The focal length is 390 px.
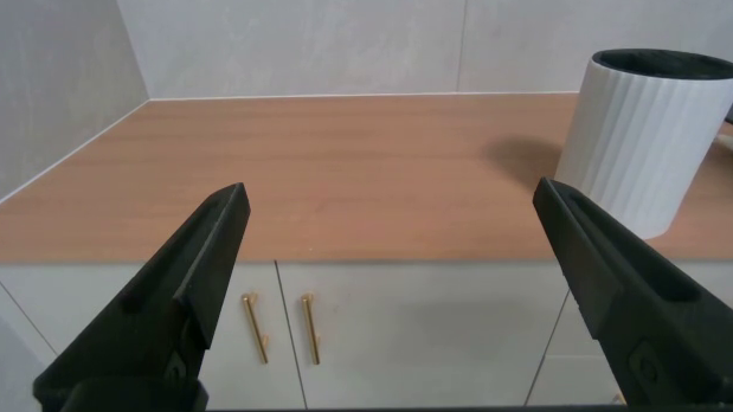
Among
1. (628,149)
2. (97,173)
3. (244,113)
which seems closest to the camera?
(628,149)

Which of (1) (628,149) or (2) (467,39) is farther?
(2) (467,39)

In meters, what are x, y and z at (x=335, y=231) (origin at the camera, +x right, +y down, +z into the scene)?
(-0.041, 0.034, 0.493)

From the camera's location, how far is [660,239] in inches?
18.66

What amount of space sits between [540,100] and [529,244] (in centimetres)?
57.3

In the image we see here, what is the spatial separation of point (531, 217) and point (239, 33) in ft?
2.437

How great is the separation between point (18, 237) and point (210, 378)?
1.163 feet

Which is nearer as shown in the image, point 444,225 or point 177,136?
point 444,225

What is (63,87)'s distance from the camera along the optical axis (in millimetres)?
687

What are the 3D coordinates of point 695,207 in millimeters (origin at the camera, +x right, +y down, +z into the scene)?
(460, 2, 530)

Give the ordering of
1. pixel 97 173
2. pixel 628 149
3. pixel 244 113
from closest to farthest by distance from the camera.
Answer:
pixel 628 149, pixel 97 173, pixel 244 113

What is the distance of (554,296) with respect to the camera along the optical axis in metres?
0.534

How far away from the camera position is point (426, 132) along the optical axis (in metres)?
0.750

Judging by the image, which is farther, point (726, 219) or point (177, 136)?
point (177, 136)

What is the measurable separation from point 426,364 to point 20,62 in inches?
32.46

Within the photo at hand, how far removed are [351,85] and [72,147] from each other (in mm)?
593

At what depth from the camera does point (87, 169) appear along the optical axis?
2.121 feet

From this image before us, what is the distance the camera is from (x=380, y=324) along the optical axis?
1.841ft

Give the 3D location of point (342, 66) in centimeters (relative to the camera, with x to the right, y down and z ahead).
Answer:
(-5.8, -33.1, 91.5)

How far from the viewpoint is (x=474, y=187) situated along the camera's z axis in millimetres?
575

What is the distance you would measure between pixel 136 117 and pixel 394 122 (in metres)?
0.577

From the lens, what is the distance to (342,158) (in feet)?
2.176

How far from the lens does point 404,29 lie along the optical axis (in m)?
0.869
